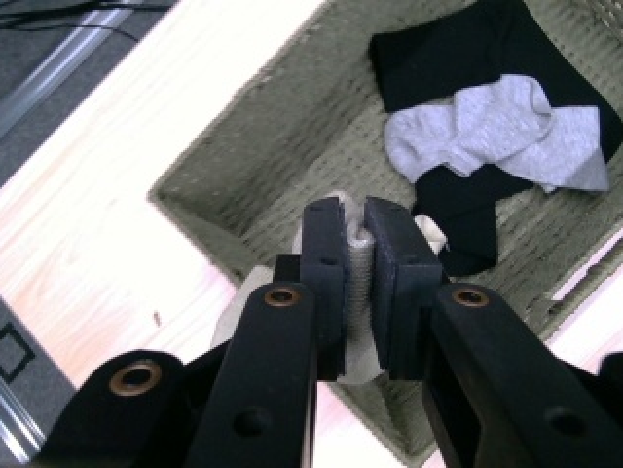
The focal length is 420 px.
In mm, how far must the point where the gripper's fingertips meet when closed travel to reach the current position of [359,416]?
199

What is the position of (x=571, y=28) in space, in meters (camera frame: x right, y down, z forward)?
(0.238, -0.188, 0.378)

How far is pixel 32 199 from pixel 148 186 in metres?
0.13

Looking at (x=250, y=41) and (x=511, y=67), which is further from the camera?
(x=250, y=41)

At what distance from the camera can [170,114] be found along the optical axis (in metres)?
0.43

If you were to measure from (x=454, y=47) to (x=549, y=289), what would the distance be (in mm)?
231

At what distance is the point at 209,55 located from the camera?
1.406ft

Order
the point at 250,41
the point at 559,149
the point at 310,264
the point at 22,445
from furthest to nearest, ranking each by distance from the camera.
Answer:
1. the point at 22,445
2. the point at 250,41
3. the point at 559,149
4. the point at 310,264

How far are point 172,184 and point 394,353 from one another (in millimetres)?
262

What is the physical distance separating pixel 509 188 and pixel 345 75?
183 millimetres

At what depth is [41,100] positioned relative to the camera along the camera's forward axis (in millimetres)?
1161

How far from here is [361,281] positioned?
0.10 metres

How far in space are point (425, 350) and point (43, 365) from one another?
129.7cm

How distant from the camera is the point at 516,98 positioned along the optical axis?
0.37 metres

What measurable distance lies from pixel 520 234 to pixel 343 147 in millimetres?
180

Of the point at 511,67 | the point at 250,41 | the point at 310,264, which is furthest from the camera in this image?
the point at 250,41

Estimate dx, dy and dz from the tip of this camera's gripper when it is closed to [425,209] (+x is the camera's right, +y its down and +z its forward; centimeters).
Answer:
(8.9, -2.4, 26.4)

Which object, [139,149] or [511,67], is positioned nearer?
[511,67]

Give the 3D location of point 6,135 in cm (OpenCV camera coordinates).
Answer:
(-83.2, -26.9, 117.0)

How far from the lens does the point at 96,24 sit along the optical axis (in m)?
1.15

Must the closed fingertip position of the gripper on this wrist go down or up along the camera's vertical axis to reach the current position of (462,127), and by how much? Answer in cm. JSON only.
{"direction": "up", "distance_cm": 9.6}

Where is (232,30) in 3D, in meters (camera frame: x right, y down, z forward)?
(-0.079, -0.205, 0.426)

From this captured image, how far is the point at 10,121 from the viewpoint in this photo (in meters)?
1.17

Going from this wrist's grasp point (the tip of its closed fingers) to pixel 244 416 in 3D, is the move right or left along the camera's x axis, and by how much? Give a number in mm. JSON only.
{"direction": "left", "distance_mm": 21}

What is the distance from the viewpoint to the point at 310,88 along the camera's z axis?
1.210 ft

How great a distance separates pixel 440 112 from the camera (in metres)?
0.39
